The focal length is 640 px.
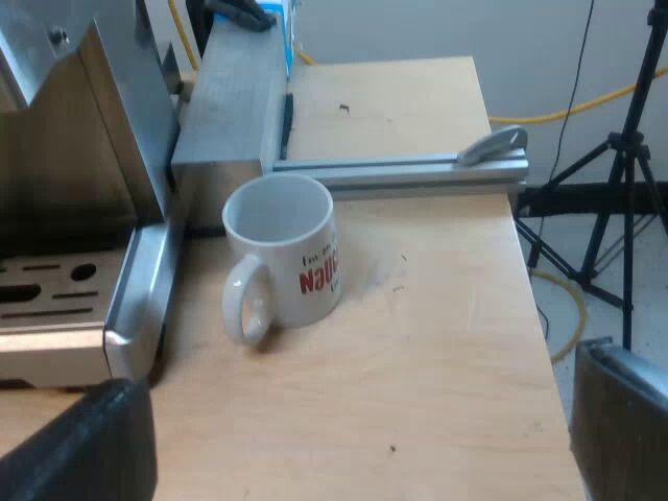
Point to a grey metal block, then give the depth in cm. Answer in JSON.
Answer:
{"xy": [224, 115], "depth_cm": 59.1}

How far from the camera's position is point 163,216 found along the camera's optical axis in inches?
20.57

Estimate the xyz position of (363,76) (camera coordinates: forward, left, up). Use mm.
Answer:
(782, -25, 227)

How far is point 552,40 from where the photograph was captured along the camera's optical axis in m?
1.357

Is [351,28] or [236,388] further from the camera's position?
[351,28]

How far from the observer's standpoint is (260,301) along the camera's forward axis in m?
0.474

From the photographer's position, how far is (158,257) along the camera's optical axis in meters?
0.497

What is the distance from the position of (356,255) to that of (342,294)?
0.157 ft

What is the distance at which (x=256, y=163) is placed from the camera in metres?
0.539

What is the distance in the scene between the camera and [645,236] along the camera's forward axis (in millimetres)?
1552

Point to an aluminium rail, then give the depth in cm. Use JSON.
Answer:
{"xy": [397, 167], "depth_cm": 59.9}

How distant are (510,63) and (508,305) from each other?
3.393 ft

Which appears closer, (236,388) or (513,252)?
(236,388)

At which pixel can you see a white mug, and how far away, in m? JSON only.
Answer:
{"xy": [282, 256], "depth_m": 0.444}

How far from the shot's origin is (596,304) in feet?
4.593

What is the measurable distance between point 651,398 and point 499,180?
53.1 cm

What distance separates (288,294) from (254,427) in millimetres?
97

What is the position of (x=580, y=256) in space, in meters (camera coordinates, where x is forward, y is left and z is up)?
(1.511, -0.558, 0.014)

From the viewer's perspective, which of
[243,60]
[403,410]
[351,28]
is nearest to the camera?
[403,410]

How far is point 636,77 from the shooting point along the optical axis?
4.614 ft
